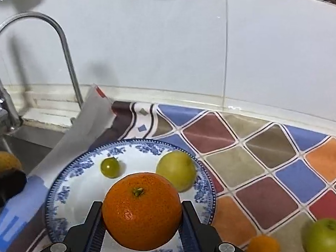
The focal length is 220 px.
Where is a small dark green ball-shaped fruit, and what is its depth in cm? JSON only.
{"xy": [110, 167], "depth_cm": 30.0}
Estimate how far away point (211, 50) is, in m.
0.301
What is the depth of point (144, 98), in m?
0.397
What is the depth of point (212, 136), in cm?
35.0
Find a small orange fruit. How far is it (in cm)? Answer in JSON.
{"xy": [263, 248], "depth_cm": 17.6}
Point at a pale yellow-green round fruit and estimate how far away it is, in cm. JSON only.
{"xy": [176, 170], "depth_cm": 25.7}
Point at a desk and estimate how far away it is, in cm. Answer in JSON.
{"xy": [316, 173], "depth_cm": 26.2}
